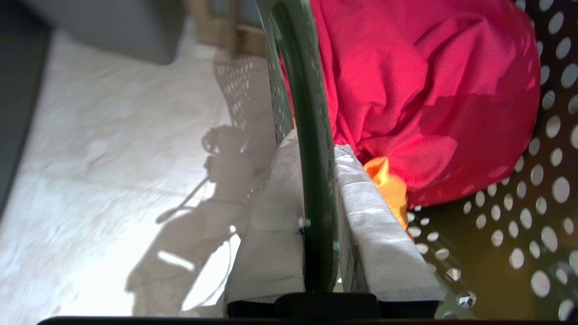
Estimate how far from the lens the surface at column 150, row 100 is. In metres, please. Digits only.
0.612
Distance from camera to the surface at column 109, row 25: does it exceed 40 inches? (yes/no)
No.
